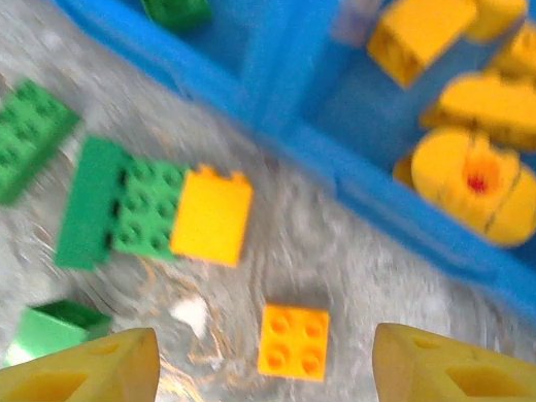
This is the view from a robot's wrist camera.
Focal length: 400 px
To put the green brick at column 154, row 182 dead centre, is aiming the camera a bit more to the left the correct fix?
yes

If the two objects switched spots, which would shift left in the camera's view, the green lego at column 21, row 136 or the orange-yellow brick at column 294, row 334?
the orange-yellow brick

Is it accurate to tell a viewer of this photo that the orange-yellow brick at column 294, row 334 sits on the left side of the green lego at column 21, row 136?
no

If a curtain were drawn across the photo starting from the left edge, would the green brick at column 154, row 182 be hidden before the centre is?
yes

